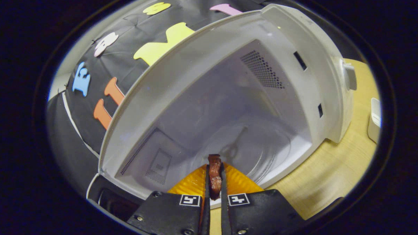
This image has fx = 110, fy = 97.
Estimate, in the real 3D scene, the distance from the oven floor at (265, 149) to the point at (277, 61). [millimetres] My estimate is 175 mm.
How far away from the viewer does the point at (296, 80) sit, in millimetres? Maybe 81 mm.
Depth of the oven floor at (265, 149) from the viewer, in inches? 7.4 in.
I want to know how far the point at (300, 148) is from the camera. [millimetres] Around 133 mm.
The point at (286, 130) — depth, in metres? 0.177 m from the camera.
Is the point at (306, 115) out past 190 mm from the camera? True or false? False
